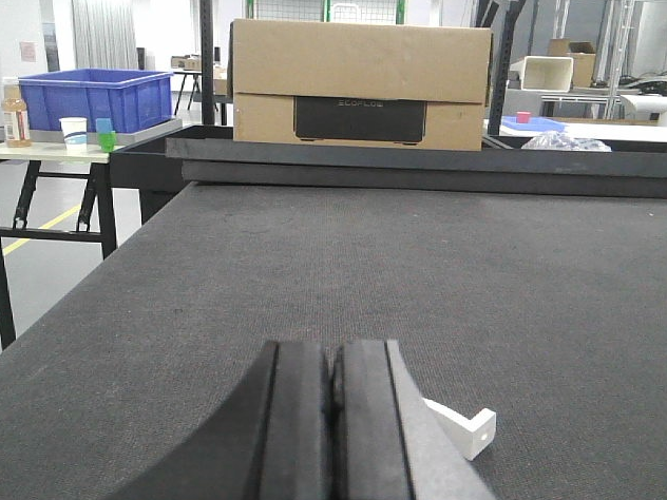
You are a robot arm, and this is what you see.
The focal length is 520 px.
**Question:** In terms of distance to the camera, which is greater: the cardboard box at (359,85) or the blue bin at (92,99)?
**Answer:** blue bin

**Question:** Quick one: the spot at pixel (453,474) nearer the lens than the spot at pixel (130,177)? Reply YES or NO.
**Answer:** YES

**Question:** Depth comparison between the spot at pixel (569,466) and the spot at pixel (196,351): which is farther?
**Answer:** spot at pixel (196,351)

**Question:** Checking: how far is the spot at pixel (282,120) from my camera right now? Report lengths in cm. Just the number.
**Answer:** 95.4

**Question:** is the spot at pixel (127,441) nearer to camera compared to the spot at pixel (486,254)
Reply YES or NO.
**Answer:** YES

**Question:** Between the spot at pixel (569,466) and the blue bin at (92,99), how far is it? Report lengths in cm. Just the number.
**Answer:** 148.1

